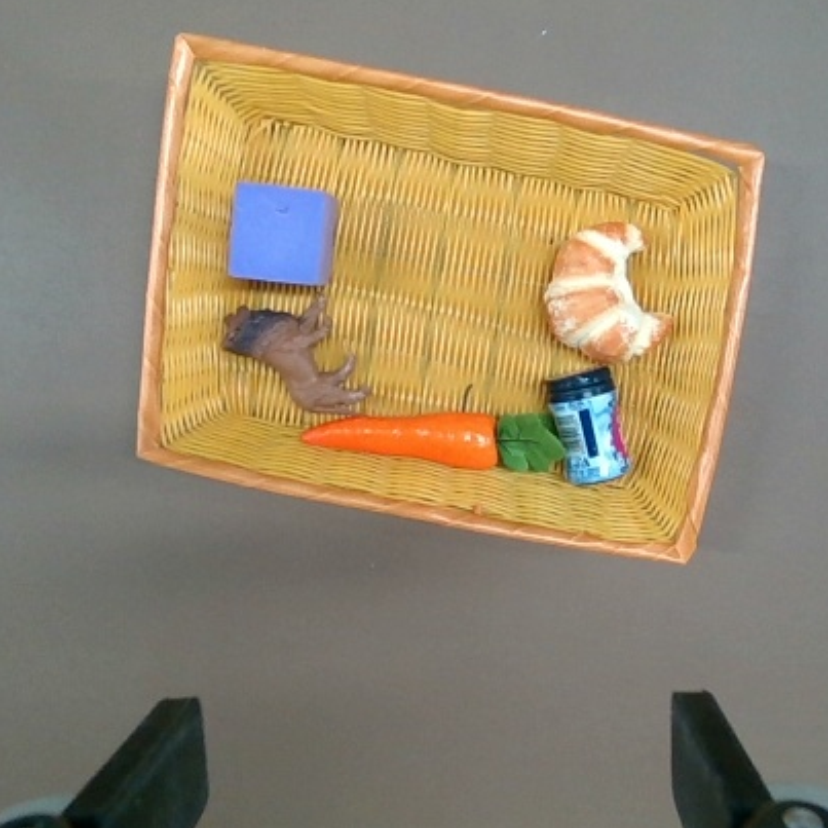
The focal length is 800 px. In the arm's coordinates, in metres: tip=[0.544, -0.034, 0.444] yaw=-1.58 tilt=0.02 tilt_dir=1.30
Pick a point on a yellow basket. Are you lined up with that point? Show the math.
Yellow basket: at (448, 95)
Going straight down, the gripper lands at: (486, 439)
Gap right in the image ≈ -0.022 m
Gap up in the image ≈ 0.226 m
Image right, in the arm's axes = (cos(yaw), sin(yaw)) = (cos(-1.58), sin(-1.58)) = (-0.009, -1.000)
Image up, in the arm's axes = (-sin(yaw), cos(yaw)) = (1.000, -0.009)
Move = gap right * image right + gap up * image up = -0.022 * (-0.009, -1.000) + 0.226 * (1.000, -0.009) = (0.226, 0.020) m
Target = tip + move = (0.544, -0.034) + (0.226, 0.020) = (0.770, -0.014) m
Length of the move = sqrt(0.226^2 + 0.020^2) = 0.227 m
Lined up (within 0.02 m)? 0.227 >= 0.02, so no
